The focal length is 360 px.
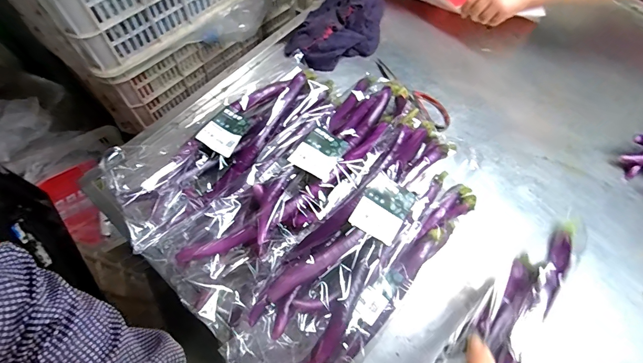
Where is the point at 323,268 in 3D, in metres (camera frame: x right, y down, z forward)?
(0.003, 0.106, 0.440)

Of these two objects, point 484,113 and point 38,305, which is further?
point 484,113

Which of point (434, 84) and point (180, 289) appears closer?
point (180, 289)

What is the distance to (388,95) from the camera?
61.6 cm

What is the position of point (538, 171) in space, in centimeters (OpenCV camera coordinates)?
(38.8, -1.8, 63.8)

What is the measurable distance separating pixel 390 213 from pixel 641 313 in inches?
17.25

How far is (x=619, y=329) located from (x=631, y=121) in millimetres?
408

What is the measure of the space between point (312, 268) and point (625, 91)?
2.469ft

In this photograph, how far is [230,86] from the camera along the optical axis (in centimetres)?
69.2

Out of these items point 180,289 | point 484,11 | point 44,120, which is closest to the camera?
point 180,289

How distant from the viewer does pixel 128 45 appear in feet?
2.590

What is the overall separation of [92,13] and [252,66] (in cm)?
30.6

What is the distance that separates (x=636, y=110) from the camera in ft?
2.334

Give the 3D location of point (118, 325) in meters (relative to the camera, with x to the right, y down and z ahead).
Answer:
(-0.183, 0.130, 0.328)

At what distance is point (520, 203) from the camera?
0.608 meters

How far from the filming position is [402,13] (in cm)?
78.7

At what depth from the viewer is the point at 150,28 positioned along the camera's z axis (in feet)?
2.600

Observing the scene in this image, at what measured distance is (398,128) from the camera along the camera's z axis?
55.0 centimetres

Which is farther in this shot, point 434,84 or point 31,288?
point 434,84

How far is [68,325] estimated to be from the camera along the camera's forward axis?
298mm

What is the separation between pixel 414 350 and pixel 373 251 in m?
0.189

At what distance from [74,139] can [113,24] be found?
68.9cm

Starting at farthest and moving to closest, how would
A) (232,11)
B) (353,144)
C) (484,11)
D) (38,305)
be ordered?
(232,11) > (484,11) > (353,144) > (38,305)
